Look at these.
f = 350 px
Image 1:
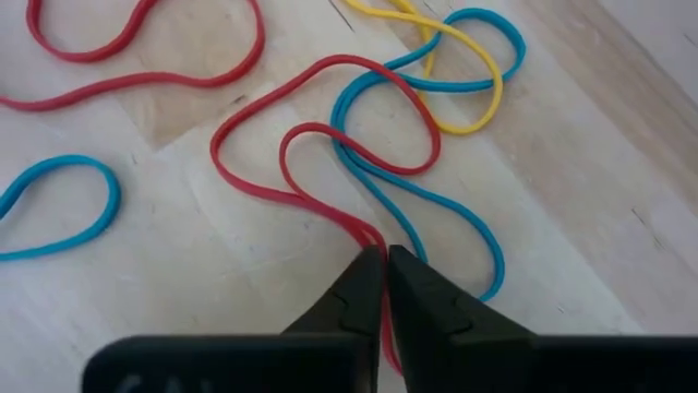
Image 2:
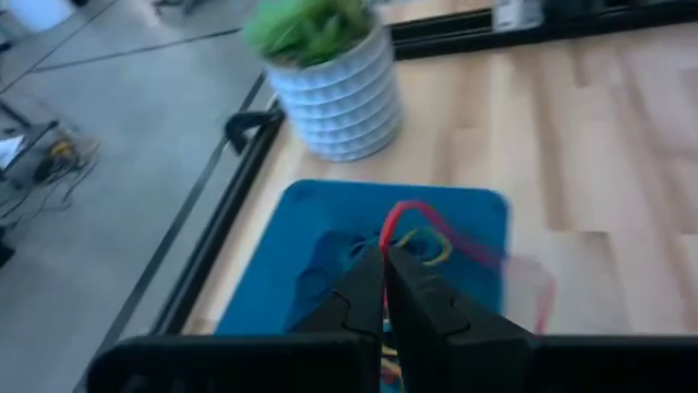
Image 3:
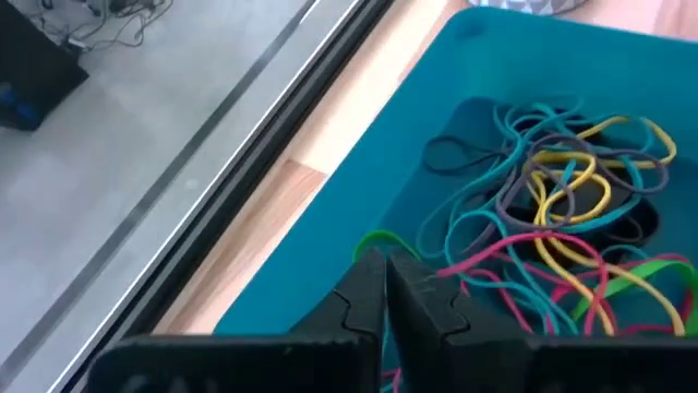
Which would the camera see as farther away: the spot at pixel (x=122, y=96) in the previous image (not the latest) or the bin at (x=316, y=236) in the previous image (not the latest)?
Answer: The spot at pixel (x=122, y=96) in the previous image (not the latest) is further.
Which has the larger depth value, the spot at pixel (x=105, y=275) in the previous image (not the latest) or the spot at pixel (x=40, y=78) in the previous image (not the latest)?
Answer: The spot at pixel (x=40, y=78) in the previous image (not the latest), it's more distant.
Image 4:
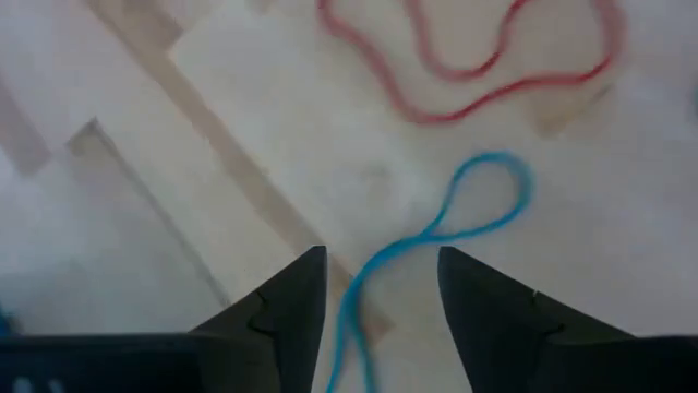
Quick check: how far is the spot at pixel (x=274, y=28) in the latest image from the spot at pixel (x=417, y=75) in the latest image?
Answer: They're about 0.067 m apart.
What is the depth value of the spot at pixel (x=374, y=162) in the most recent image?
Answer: About 0.140 m.
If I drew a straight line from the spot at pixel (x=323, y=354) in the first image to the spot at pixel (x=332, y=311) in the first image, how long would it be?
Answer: The distance is about 0.031 m.
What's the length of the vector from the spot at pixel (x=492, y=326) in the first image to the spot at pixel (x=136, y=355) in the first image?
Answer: roughly 0.052 m
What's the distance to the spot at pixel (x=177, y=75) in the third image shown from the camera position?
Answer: 1.829 m, roughly.
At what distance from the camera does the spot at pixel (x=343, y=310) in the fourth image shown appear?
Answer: About 0.134 m.
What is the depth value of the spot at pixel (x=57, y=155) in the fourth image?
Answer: The camera is 0.162 m from the spot at pixel (x=57, y=155) in the fourth image.
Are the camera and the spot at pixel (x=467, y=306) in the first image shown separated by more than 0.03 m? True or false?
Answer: true
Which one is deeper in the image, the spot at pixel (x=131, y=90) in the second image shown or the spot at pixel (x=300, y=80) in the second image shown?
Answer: Farther: the spot at pixel (x=131, y=90) in the second image shown
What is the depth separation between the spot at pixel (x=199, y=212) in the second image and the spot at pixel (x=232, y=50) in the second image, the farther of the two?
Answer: Looks like 1.033 m.
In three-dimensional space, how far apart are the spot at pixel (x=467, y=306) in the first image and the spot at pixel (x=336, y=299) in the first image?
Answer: 0.025 m
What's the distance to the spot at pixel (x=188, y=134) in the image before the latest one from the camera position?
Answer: 1.593 m, roughly.
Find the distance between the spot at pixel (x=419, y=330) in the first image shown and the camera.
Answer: Around 0.071 m.
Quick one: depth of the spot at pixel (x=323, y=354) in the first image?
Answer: That's 0.034 m.
